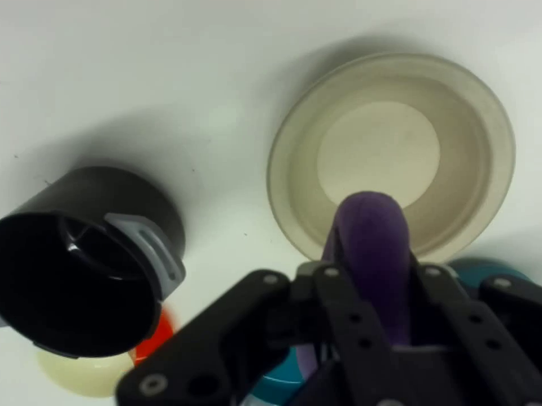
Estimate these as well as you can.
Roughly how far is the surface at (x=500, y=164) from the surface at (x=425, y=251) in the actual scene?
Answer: About 7.5 cm
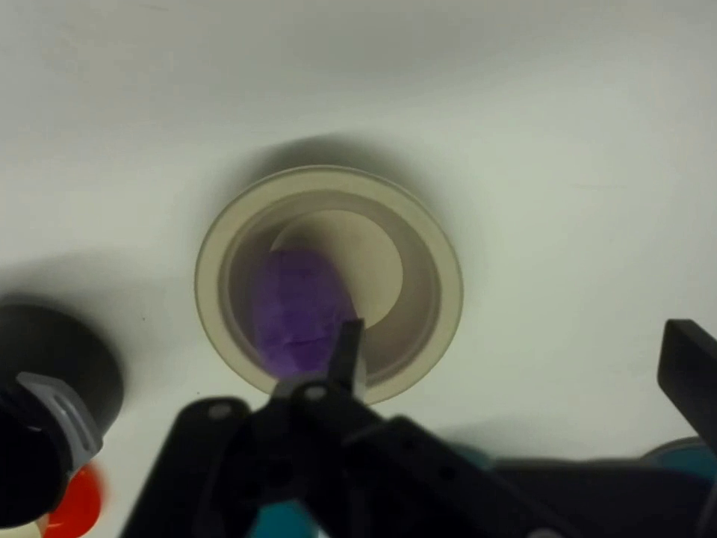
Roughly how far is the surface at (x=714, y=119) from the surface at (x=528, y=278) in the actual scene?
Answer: About 14.4 cm
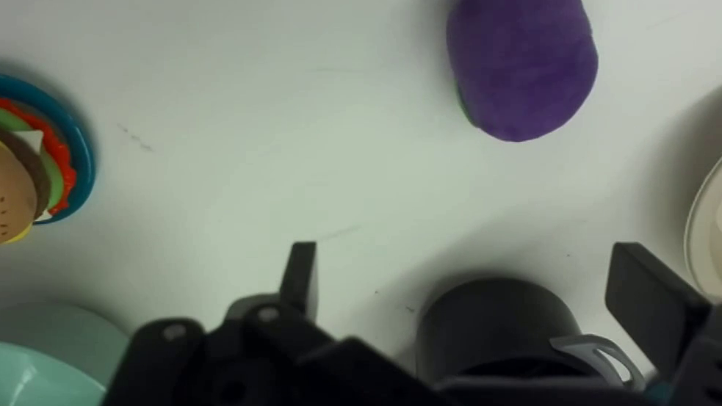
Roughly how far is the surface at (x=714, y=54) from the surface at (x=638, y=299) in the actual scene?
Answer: About 23.0 cm
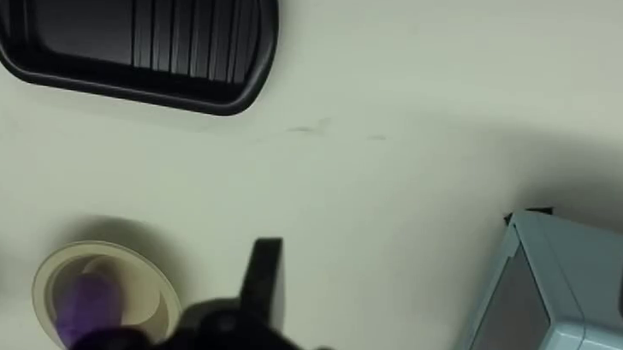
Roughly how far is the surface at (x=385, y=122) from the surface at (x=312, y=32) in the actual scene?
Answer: About 10.4 cm
